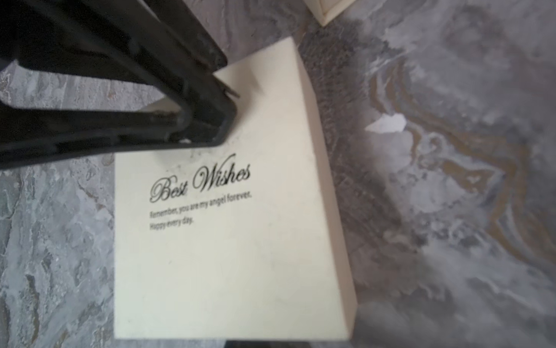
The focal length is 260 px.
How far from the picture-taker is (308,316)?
2.52 inches

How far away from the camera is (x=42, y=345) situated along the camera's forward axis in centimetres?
14.3

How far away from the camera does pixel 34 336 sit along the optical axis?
0.148 metres

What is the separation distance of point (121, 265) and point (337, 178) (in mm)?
90

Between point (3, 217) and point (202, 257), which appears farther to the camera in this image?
point (3, 217)

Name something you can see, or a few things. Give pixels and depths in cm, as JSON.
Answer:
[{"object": "jewelry box", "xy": [234, 261], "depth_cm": 7.6}]

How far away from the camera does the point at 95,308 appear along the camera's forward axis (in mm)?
133

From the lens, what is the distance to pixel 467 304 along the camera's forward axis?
0.273ft

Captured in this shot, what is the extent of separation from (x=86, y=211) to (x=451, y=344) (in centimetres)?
19.0

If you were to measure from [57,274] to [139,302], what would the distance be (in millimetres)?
117

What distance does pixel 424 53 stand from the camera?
10.2 cm

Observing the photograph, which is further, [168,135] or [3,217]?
[3,217]

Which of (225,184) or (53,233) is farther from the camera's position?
(53,233)

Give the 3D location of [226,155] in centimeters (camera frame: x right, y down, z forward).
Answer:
(-1.8, -0.6, 8.4)

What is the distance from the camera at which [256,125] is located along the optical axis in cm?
8.3

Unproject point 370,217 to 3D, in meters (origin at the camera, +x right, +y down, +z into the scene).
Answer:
(0.033, 0.015, 0.096)

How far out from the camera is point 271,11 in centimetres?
12.9

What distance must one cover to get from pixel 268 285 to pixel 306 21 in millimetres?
108
